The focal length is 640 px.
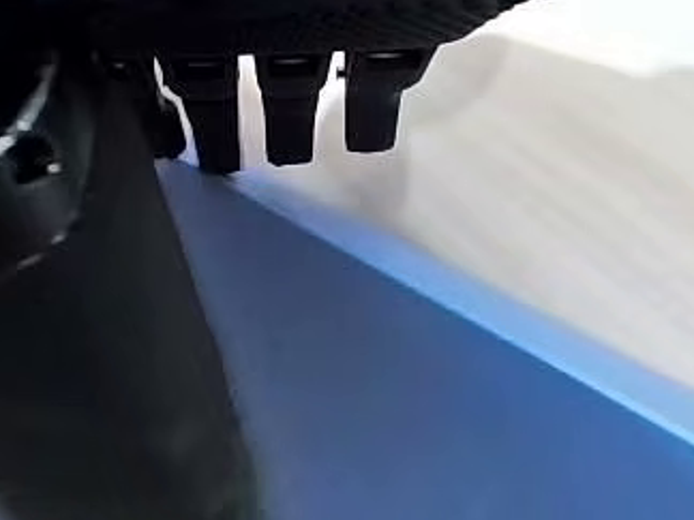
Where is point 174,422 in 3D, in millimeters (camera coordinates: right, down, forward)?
(-21, 20, 78)

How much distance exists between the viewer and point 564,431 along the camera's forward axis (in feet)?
0.370

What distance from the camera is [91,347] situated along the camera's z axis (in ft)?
0.215

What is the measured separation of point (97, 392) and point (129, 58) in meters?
0.037

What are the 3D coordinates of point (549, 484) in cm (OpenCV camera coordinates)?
(3.1, 3.6, 11.6)

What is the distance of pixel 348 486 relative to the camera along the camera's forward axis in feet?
0.447

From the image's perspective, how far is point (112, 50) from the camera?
61mm

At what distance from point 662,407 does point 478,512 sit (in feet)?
0.114

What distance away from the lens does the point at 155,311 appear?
7.1 cm

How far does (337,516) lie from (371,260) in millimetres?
54

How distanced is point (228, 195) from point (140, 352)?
70 millimetres

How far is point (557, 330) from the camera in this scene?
114mm

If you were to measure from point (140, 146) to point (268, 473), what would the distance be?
8.9 centimetres

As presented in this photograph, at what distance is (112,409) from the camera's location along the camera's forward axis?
0.234ft

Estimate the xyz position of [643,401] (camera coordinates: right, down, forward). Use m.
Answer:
(0.043, 0.021, 0.109)

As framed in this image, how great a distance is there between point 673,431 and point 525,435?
20mm

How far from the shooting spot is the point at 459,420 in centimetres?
12.1

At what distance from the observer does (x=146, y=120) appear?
111 millimetres
